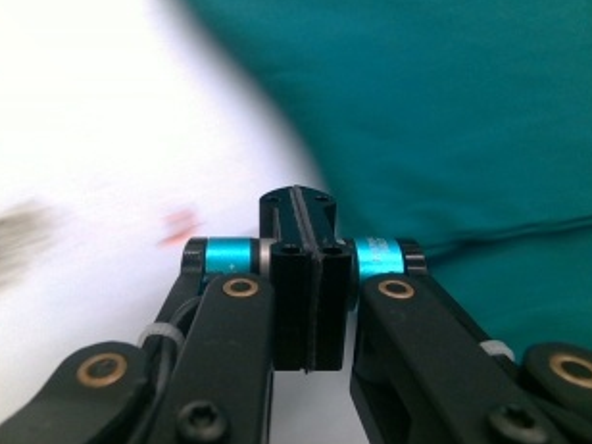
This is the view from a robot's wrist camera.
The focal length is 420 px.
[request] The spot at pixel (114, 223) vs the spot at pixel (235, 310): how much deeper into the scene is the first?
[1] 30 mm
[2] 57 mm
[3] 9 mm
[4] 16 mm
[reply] 2
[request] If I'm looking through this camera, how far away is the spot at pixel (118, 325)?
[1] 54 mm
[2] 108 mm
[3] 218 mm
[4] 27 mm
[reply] 2
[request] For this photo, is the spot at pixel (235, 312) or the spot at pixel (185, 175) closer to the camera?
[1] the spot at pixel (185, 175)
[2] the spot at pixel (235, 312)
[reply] 2
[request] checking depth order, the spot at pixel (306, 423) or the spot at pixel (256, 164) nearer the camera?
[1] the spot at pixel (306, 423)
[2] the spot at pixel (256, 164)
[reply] 1
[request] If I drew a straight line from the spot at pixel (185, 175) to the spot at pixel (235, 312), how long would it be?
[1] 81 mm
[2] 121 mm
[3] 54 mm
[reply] 1
